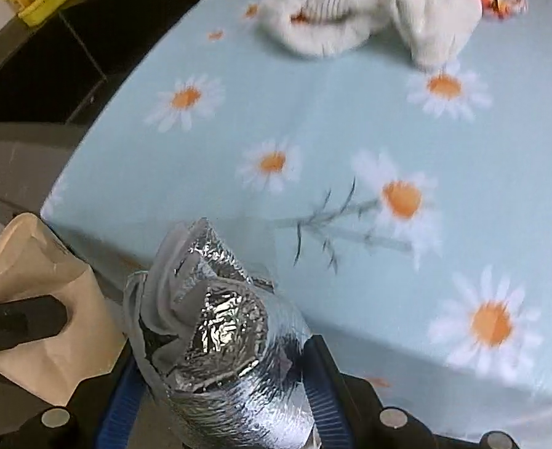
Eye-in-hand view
Camera distance of pixel x=520, y=352? -> around 5.3 inches
Which object lies further away from the lens, pixel x=413, y=127 or pixel x=125, y=124? -> pixel x=125, y=124
Estimate, in the real 3D scene, the distance from pixel x=95, y=260 to pixel x=520, y=352. -> around 10.4 inches
Given pixel x=245, y=446 and pixel x=108, y=141, return the one farther from the camera. -> pixel x=108, y=141
How far away does pixel x=260, y=227 sit from the point where this was shot? -> around 7.7 inches
Range to pixel x=95, y=260? -> around 9.6 inches
